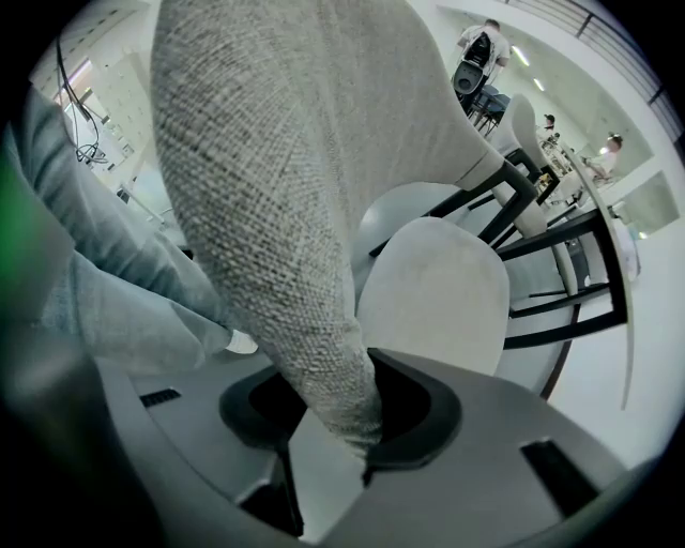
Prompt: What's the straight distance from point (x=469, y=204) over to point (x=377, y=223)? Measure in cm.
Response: 82.9cm

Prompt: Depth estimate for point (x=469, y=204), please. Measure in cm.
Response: 100.4cm

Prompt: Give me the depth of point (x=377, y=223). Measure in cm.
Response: 86.3cm

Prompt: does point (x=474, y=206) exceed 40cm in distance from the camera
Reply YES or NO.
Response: YES

